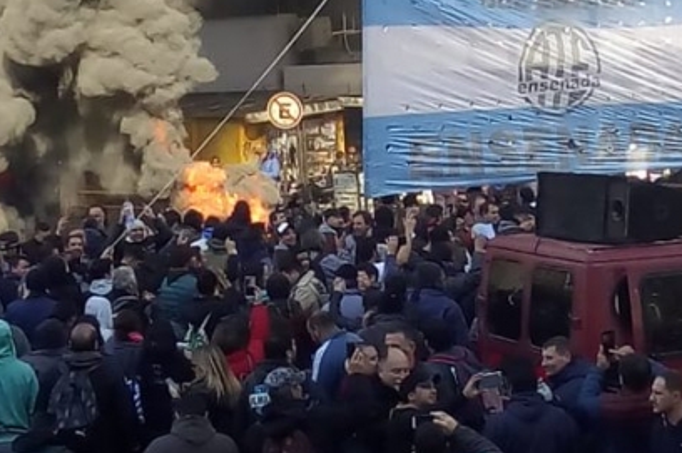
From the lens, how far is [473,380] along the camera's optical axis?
7.33 m

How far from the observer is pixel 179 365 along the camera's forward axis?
27.4ft

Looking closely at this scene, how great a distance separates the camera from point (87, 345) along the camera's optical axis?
7.92 m

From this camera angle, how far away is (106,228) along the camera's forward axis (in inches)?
713

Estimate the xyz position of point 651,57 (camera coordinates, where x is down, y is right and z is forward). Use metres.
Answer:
(-1.03, 1.88, 9.85)

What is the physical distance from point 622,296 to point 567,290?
0.31 m

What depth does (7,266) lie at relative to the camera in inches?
530

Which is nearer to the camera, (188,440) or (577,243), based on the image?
(188,440)

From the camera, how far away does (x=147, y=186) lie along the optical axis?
78.8 ft

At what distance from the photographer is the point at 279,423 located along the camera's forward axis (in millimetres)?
6673

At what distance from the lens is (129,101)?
24.2 metres

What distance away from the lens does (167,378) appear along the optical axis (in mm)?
8362

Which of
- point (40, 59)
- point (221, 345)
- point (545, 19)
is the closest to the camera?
point (221, 345)

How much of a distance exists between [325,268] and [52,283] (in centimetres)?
244

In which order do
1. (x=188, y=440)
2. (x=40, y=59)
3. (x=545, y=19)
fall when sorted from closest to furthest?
(x=188, y=440) → (x=545, y=19) → (x=40, y=59)

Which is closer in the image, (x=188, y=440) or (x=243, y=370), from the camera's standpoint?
(x=188, y=440)

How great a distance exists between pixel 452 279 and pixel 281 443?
157 inches

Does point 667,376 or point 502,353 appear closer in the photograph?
point 667,376

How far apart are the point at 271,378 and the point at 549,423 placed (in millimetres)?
1343

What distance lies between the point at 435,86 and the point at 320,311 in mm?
1657

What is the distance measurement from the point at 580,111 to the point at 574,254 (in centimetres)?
150

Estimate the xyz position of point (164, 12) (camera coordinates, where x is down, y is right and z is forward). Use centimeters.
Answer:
(-319, -263, 2413)

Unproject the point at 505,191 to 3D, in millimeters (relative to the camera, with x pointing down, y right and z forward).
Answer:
(-372, 1744, 17233)
